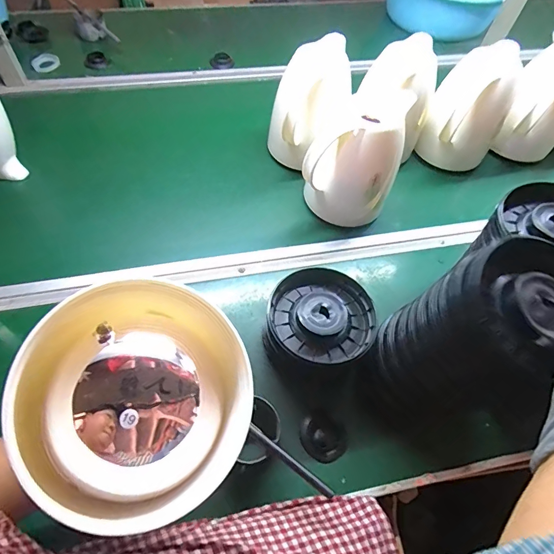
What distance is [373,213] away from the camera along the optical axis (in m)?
0.70

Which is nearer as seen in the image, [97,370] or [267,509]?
[97,370]

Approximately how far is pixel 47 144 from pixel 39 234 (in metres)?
0.17

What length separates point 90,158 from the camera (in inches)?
27.71

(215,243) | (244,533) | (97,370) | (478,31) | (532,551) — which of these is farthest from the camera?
(478,31)

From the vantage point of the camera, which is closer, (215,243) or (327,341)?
(327,341)

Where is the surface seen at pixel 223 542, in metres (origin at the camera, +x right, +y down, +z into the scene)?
(-0.056, 0.270, 0.410)

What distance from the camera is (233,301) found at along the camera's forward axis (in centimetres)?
60.8

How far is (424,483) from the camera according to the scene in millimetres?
509

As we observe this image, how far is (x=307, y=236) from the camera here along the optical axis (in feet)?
2.29

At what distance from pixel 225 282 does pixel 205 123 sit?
362 mm

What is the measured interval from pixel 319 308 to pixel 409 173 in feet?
1.35

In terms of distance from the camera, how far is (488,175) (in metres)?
0.80

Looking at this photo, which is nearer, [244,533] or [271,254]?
[244,533]

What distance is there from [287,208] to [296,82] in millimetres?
215

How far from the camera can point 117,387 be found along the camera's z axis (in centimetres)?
28.5

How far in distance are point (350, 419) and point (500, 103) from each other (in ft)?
1.92

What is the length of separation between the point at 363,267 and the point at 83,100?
641mm

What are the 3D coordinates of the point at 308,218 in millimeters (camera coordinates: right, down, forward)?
(58, -110, 711)

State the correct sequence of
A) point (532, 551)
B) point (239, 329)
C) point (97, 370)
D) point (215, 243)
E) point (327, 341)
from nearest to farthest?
point (532, 551)
point (97, 370)
point (327, 341)
point (239, 329)
point (215, 243)

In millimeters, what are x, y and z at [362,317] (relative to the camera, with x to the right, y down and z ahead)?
(117, 54, 542)

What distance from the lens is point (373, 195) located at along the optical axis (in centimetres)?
65.3

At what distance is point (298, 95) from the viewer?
0.64 m
